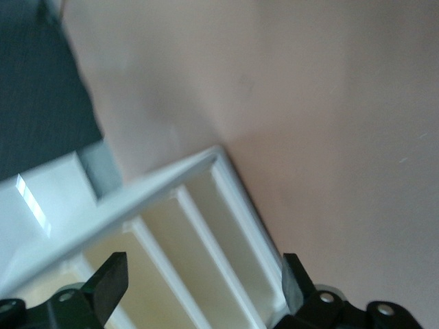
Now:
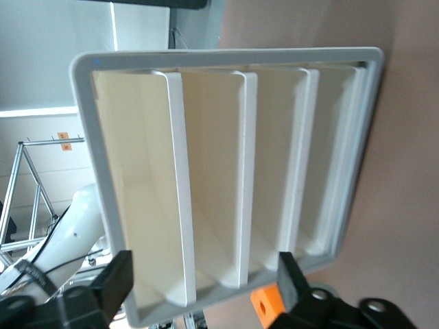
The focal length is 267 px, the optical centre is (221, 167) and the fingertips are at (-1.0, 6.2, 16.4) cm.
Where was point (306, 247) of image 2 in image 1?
[271, 303]
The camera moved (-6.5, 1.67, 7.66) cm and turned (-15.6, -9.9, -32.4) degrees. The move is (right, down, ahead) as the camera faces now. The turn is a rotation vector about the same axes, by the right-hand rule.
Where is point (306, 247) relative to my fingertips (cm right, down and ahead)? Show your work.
Same point in image 1: (271, 303)
Lens distortion: small
Without the rotation = (271, 303) rotated by (15.6, 9.9, 32.4) degrees = (254, 243)
Shift in x = 254 - 306 = -52 px
Pixels from centre = 254 - 221 = 33 px
Depth = (focal length · move right - pixels from centre · move ahead) / shift = (267 · (-6.5) - 33 · 7.66) / (-52) = (-1735.5 - 252.78) / (-52) = -1988.28 / (-52) = 38.2 cm
Right of the camera ≈ 12.3 cm
Down from the camera ≈ 11.6 cm
From the fingertips = (right, down, depth) - fingertips = (12.3, 11.6, 38.2) - (-1.0, 6.2, 16.4) = (13.3, 5.4, 21.8) cm
Would closing now pinch that exact spot? no
